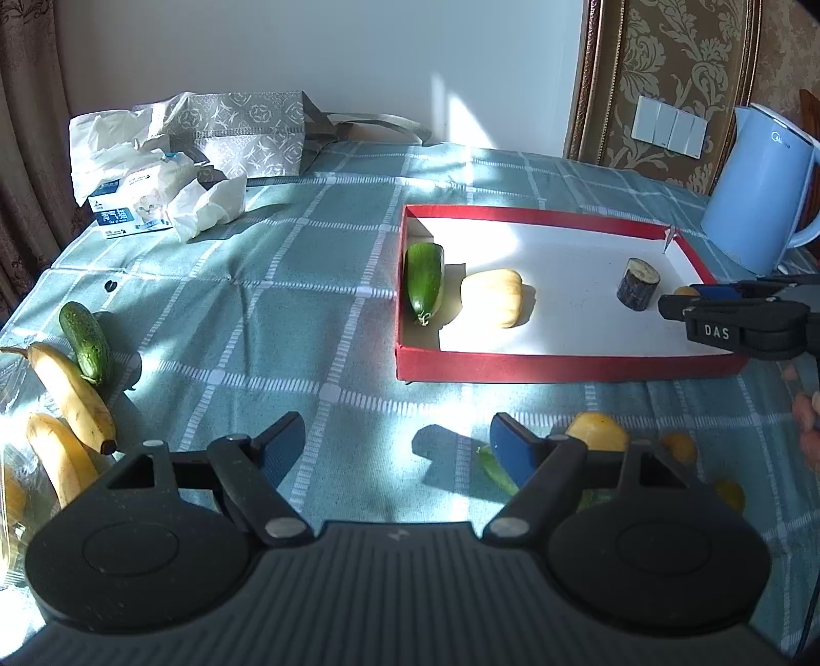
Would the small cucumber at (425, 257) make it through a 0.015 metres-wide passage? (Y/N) N
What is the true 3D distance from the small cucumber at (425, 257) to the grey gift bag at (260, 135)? 0.331 metres
